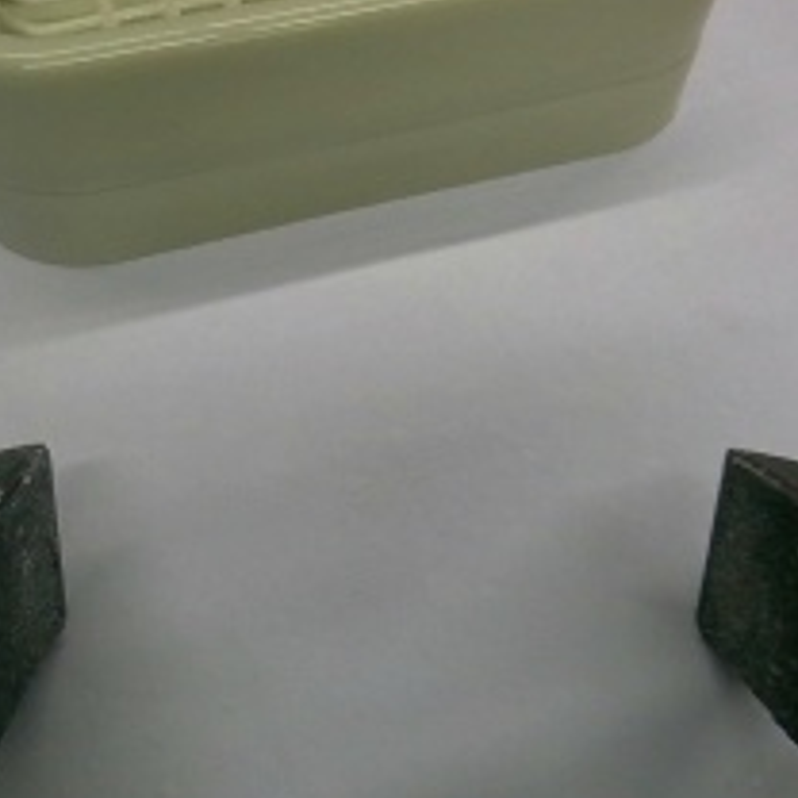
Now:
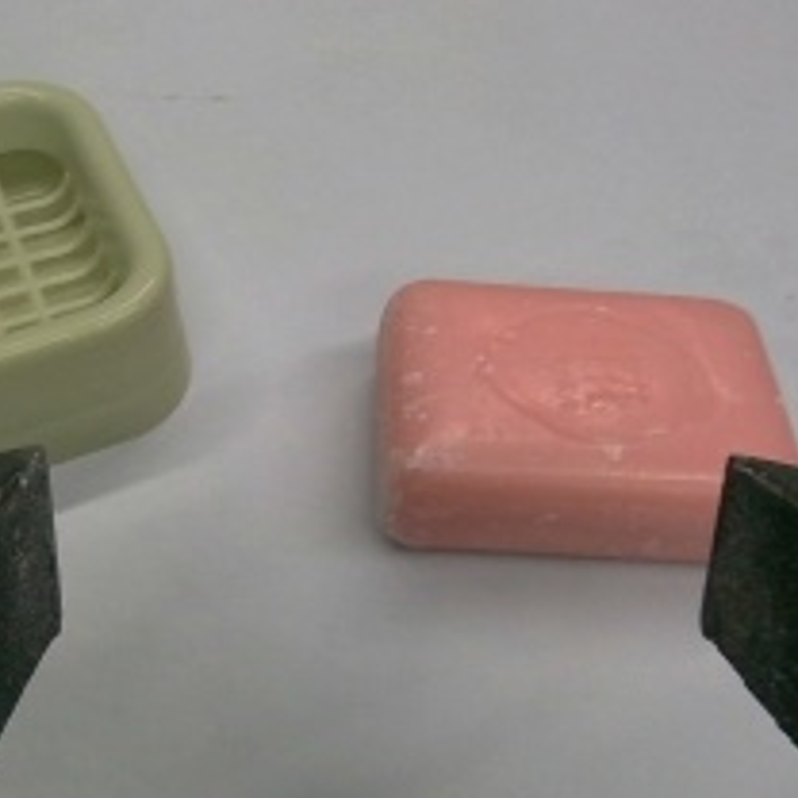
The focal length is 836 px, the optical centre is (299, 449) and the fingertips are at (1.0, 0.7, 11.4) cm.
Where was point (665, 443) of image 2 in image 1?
out of view
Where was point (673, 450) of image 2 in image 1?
out of view
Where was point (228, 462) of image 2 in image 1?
[751, 188]
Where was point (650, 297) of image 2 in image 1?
out of view
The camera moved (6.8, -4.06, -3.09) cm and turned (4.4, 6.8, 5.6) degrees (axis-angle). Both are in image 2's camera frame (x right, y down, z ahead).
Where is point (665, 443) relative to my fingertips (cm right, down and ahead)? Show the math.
Same point in image 1: out of view, so can't triangulate
Depth ≈ 14.9 cm
Right of the camera = (x - centre x) × depth / focal length = (665 - 299) × 14.9 / 836 = 6.5 cm
Down from the camera = (y - centre y) × depth / focal length = (443 - 449) × 14.9 / 836 = -0.1 cm
From the fingertips = (right, down, depth) - fingertips = (6.5, -0.1, 14.9) - (1.0, 0.7, 11.4) = (5.5, -0.8, 3.5) cm
Would the fingertips close on that exact spot? no
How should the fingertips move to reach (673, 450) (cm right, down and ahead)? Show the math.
Same point in image 1: out of view, so can't triangulate
Depth ≈ 14.8 cm
Right of the camera = (x - centre x) × depth / focal length = (673 - 299) × 14.8 / 836 = 6.6 cm
Down from the camera = (y - centre y) × depth / focal length = (450 - 449) × 14.8 / 836 = 0.0 cm
From the fingertips = (right, down, depth) - fingertips = (6.6, 0.0, 14.8) - (1.0, 0.7, 11.4) = (5.6, -0.7, 3.4) cm
Would the fingertips close on that exact spot? no
